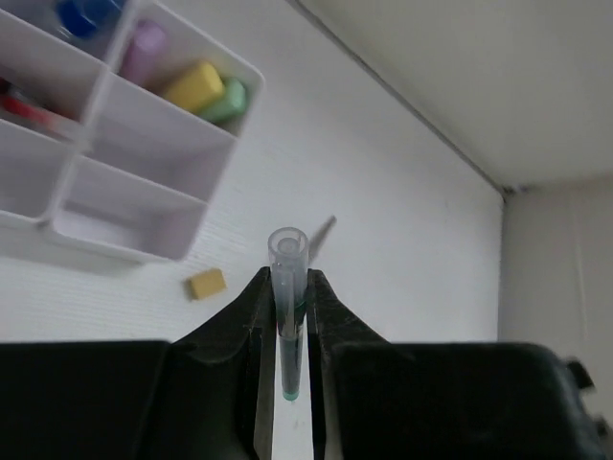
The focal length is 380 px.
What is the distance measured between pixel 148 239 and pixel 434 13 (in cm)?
46.9

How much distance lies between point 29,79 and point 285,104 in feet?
0.922

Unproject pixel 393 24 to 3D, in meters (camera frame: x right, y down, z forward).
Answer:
(0.121, -0.304, 0.535)

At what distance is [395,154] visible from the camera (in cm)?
62.4

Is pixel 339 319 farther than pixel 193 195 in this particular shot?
No

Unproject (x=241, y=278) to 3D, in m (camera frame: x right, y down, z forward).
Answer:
(-0.073, 0.047, 0.407)

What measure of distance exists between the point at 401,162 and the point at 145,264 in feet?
1.479

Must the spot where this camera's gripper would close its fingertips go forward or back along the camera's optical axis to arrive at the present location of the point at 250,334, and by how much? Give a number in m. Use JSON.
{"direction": "back", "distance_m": 0.067}

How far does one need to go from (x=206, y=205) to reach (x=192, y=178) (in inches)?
1.85

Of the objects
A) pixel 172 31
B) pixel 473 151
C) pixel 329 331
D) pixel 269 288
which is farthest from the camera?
pixel 473 151

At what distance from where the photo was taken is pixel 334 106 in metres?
0.533

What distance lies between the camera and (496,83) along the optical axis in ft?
1.985

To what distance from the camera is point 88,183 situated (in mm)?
268

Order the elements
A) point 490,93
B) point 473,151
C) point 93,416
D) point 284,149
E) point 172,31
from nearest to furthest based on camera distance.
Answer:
point 93,416, point 172,31, point 284,149, point 490,93, point 473,151

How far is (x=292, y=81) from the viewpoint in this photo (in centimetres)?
48.4

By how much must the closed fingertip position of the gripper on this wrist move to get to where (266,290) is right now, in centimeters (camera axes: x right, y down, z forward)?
(-0.7, 0.1, -3.4)

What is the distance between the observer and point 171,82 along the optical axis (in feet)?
0.951

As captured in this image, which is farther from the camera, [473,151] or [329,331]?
[473,151]

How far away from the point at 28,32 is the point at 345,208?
15.37 inches

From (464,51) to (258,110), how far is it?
1.111ft

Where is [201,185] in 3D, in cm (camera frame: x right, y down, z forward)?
(-8.9, -4.1, 30.8)

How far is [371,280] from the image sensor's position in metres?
0.552

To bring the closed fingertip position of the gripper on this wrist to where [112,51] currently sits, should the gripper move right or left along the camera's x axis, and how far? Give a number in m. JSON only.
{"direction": "left", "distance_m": 0.115}

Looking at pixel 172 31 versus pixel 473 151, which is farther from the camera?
pixel 473 151

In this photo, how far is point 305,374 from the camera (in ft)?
1.493

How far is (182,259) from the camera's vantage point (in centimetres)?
29.2

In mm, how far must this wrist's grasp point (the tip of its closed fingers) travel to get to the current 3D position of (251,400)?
78
